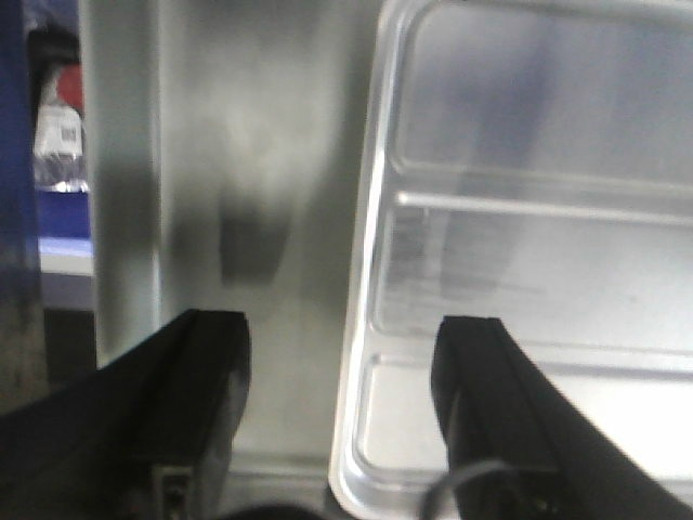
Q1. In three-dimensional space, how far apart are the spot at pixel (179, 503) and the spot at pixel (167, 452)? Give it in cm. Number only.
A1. 0.7

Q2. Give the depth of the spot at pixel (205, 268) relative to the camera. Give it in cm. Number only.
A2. 15.0

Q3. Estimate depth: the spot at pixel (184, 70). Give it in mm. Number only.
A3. 133

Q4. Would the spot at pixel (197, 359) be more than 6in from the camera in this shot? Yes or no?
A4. No

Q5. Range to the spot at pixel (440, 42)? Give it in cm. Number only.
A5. 12.7

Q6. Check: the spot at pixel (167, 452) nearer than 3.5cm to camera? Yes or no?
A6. No

